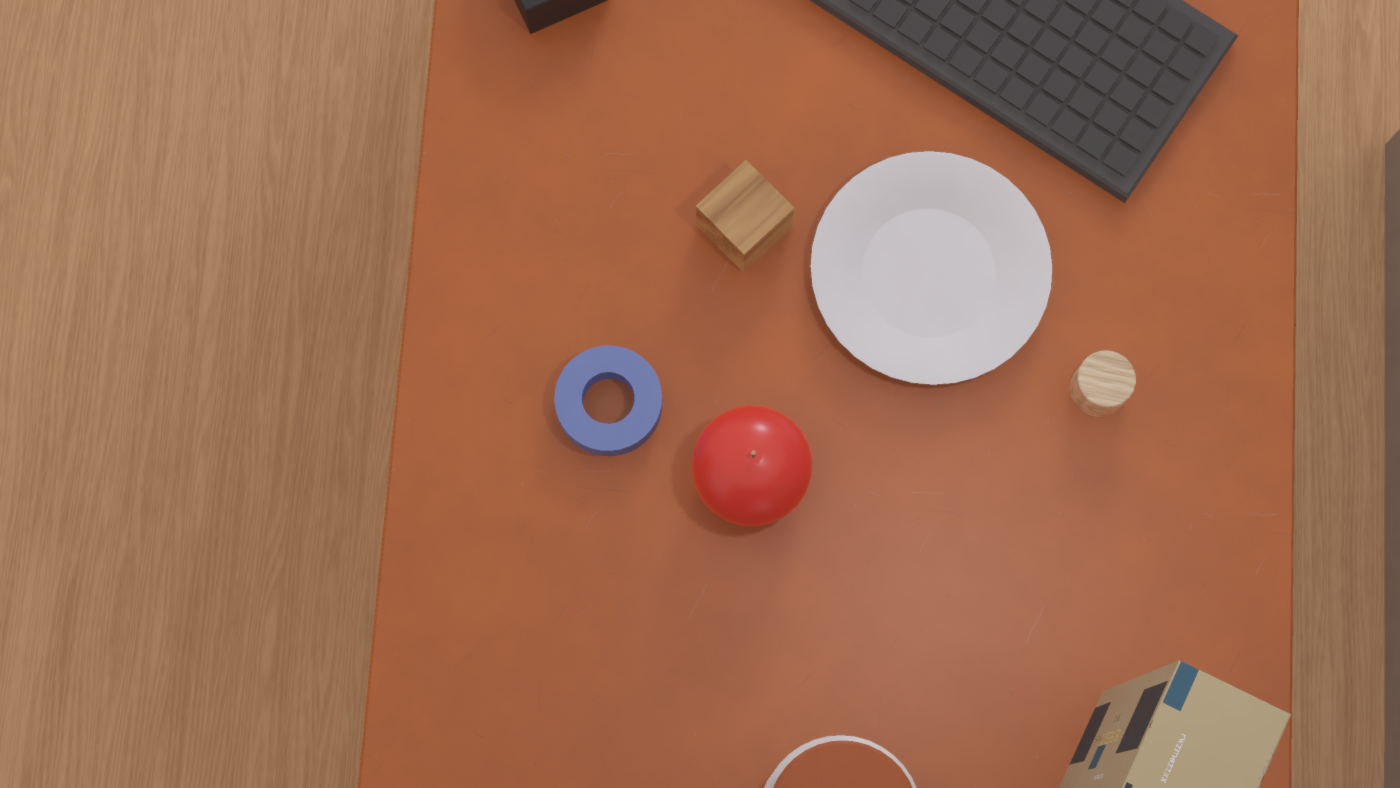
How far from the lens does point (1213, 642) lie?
4.222 feet

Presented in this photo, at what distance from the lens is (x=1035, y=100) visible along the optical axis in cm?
134.0

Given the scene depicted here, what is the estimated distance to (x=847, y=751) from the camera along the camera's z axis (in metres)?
1.162

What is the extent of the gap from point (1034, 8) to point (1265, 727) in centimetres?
50.4

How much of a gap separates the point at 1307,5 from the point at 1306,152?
0.487ft

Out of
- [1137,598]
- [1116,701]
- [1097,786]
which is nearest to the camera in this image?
[1097,786]

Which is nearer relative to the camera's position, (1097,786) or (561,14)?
(1097,786)

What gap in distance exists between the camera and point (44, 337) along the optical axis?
2.009m

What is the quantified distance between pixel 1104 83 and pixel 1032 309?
0.503ft

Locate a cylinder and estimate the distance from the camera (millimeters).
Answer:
[1102,383], 1289 millimeters

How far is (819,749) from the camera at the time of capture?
3.813ft

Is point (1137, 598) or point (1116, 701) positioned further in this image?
point (1137, 598)

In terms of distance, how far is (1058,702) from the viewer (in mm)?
1280

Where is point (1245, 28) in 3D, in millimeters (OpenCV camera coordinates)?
(347, -232, 1367)

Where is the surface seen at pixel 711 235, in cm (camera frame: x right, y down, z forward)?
(0.7, -9.8, 132.8)

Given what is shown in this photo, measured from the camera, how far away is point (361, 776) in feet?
4.176

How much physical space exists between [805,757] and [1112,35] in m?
0.505

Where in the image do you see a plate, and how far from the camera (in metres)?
[931, 267], 1.332 metres

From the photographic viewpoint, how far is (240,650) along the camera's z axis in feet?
6.391
